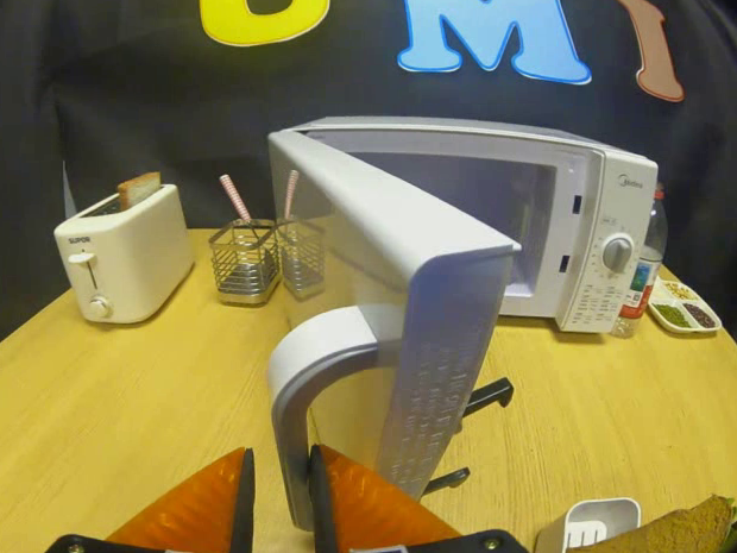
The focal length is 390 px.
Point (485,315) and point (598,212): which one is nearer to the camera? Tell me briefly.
Point (485,315) is closer.
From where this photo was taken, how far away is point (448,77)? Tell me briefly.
Roughly 0.602 metres from the viewpoint.
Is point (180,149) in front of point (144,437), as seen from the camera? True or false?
False.
